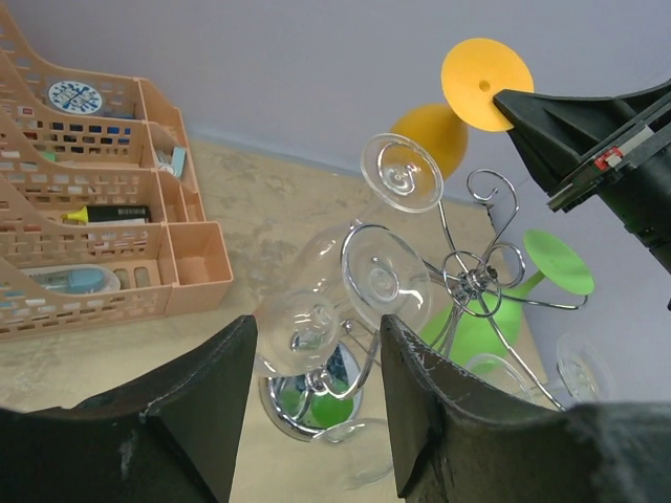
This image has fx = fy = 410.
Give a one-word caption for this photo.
Glassware

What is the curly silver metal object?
A wine glass rack

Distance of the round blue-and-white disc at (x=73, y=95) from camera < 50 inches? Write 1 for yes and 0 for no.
1

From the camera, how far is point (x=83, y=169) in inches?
18.5 inches

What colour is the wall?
Bluish grey

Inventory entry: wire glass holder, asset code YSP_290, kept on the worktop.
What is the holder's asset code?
The holder's asset code is YSP_290.

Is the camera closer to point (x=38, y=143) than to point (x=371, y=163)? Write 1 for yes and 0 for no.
0

